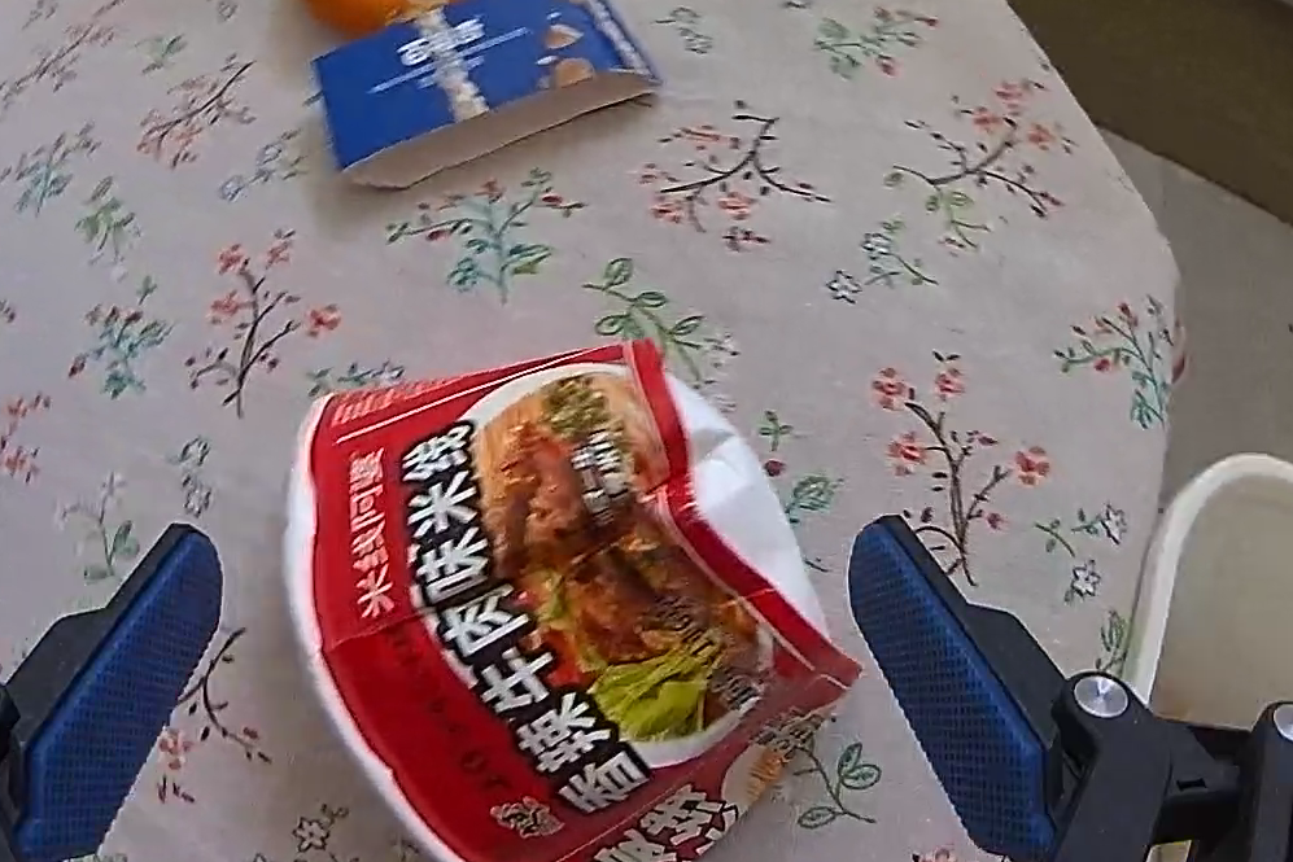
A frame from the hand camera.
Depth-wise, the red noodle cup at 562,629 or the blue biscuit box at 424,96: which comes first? red noodle cup
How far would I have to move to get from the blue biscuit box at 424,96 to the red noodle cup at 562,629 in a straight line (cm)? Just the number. 17.0
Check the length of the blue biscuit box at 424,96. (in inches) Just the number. 4.0
